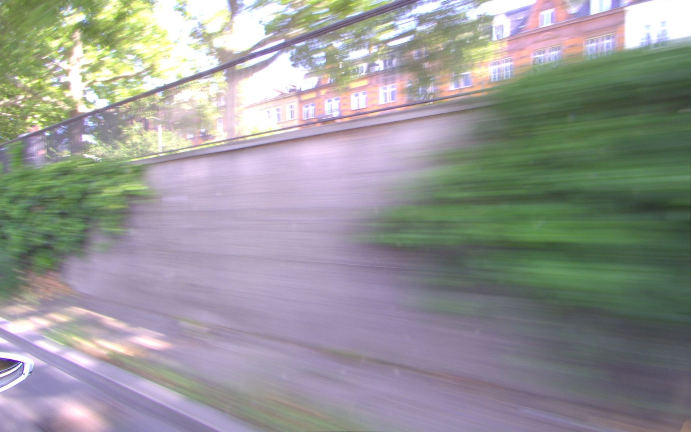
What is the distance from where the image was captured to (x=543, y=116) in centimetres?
230

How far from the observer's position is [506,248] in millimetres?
2466

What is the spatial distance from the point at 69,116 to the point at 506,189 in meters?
7.92

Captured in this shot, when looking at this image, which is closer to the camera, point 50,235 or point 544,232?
point 544,232

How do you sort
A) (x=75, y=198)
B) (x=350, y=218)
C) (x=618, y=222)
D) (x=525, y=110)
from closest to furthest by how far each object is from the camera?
(x=618, y=222)
(x=525, y=110)
(x=350, y=218)
(x=75, y=198)

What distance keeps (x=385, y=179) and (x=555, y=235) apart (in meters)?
1.43

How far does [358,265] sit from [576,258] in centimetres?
174

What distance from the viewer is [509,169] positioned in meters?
2.31

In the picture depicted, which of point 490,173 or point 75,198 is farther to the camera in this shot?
point 75,198

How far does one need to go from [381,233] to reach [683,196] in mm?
1760

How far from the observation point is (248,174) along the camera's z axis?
4.04 m

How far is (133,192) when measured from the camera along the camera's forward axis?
5326 millimetres

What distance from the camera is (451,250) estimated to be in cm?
279

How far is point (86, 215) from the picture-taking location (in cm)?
591

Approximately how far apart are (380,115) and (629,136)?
1765 millimetres

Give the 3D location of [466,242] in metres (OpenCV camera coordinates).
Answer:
(0.95, 0.15, 2.78)

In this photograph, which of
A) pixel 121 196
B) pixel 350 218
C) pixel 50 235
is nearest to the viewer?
pixel 350 218

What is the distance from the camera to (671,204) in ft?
6.10

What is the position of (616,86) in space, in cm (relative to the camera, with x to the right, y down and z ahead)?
(157, -76, 205)

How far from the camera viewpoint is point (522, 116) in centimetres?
232

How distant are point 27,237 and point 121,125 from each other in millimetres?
2510

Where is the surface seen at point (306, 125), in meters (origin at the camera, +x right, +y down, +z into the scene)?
(-0.39, -0.93, 3.51)

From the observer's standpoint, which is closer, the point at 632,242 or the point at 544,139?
the point at 632,242
